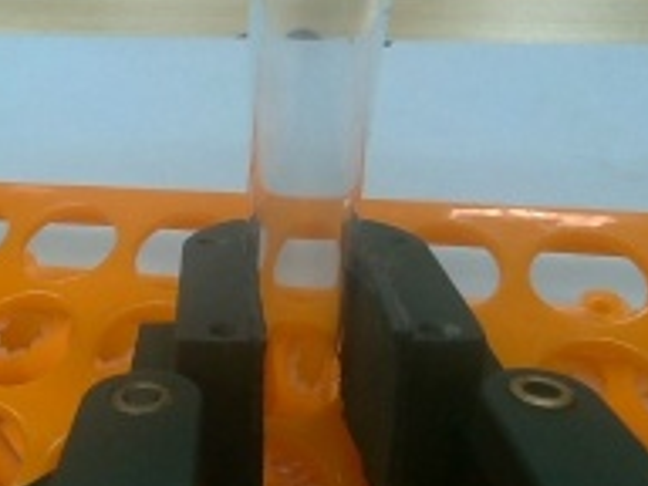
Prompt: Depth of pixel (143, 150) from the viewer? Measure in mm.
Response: Estimated at 231mm.

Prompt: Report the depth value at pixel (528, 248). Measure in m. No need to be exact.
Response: Approximately 0.11m.

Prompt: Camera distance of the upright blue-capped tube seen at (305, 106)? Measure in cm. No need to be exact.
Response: I'd estimate 7cm.

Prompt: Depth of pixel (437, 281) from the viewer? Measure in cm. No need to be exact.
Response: Approximately 9cm.

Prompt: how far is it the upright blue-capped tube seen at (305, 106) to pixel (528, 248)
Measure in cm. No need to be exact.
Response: Roughly 5cm in a straight line.

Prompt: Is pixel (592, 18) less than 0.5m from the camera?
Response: Yes

